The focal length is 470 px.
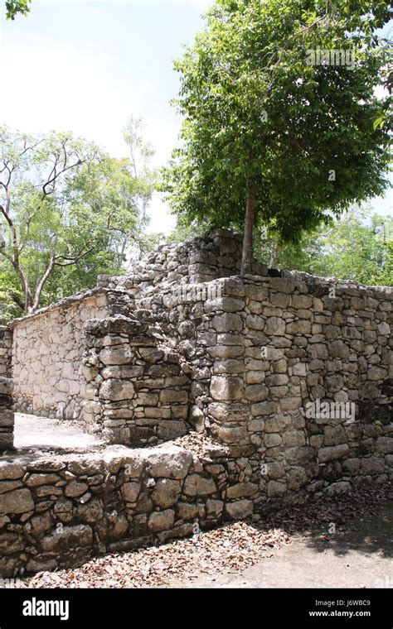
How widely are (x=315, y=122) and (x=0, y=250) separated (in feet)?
45.4

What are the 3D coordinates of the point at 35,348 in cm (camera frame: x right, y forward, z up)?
(-338, 983, -72)

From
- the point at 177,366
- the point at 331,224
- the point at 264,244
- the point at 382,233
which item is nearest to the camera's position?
the point at 177,366

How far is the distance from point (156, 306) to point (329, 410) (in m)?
3.15

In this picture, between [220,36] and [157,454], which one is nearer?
[157,454]

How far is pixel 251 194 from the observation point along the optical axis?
7.86m

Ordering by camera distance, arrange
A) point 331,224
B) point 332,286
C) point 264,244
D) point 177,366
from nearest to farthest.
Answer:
point 177,366, point 332,286, point 331,224, point 264,244

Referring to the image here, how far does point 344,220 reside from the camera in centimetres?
2398

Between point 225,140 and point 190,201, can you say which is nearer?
point 225,140

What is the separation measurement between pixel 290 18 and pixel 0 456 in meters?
6.92

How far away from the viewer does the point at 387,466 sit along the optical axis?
25.6 ft

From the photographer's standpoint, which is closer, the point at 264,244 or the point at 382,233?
the point at 264,244

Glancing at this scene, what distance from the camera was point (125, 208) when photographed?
23.3 meters

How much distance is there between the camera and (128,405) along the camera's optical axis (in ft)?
19.4

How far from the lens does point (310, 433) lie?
6898 mm

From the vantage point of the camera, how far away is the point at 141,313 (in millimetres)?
7141

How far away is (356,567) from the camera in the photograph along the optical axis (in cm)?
502

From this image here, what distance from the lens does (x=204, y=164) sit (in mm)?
7852

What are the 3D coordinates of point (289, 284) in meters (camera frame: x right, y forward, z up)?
(1.37, 6.88, 0.44)

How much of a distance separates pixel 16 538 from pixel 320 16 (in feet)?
25.2

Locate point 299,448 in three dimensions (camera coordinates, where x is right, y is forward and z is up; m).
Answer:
(1.47, 6.68, -1.91)

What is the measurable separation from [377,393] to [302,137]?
4409mm

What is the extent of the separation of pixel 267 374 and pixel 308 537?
81.5 inches
